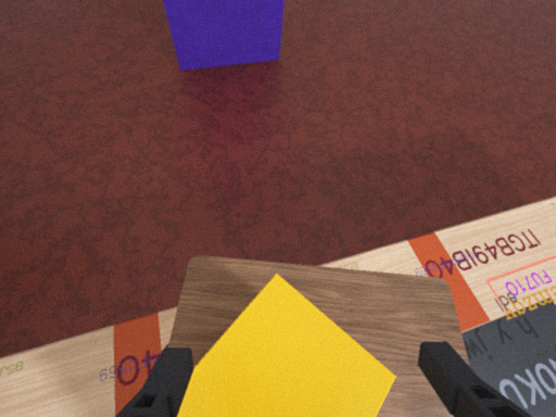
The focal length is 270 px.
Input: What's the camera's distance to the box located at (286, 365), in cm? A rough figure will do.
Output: 16 cm from the camera.
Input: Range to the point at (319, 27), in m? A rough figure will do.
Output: It's about 1.74 m away.
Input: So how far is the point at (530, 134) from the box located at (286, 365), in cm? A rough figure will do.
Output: About 187 cm apart.
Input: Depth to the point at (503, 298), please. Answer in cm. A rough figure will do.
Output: 29 cm or so.
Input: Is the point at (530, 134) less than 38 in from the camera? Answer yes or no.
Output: No
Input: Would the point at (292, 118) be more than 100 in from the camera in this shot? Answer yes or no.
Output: No
